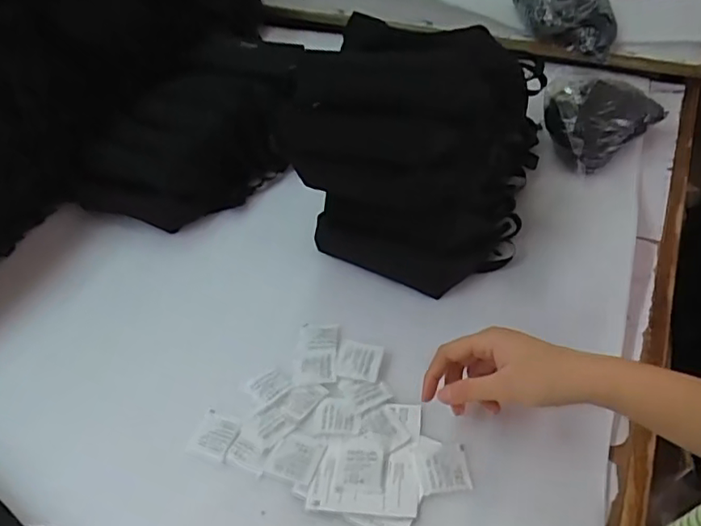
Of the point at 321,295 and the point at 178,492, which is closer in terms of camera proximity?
the point at 178,492

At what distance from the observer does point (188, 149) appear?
0.702m

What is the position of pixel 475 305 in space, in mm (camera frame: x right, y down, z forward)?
(129, 44, 600)

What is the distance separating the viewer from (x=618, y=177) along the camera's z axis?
28.71 inches

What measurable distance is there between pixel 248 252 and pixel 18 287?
256 mm

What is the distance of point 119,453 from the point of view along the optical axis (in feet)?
1.659

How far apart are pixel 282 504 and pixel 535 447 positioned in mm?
213

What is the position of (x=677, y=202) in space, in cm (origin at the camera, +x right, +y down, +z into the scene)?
(40.2, -7.4, 71.2)

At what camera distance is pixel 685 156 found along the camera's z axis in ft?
2.433

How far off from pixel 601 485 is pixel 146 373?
0.419m

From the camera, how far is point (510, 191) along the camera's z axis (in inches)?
26.50

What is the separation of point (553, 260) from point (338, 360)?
268mm

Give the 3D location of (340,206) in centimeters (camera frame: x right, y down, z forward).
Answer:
(-1.1, -6.3, 63.7)

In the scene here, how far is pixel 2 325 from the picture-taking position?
609 millimetres

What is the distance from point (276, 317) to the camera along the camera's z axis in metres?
0.608

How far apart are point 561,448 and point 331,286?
27.4cm

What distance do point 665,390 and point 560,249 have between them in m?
0.266

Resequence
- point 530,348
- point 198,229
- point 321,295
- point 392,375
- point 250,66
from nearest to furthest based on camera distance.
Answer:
point 530,348 < point 392,375 < point 321,295 < point 198,229 < point 250,66

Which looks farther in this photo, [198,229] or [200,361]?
[198,229]

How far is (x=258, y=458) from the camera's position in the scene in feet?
1.627

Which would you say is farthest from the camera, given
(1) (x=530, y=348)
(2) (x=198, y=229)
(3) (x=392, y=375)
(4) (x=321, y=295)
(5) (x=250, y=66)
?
(5) (x=250, y=66)

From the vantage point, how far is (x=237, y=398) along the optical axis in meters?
0.543

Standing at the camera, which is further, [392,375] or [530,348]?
[392,375]
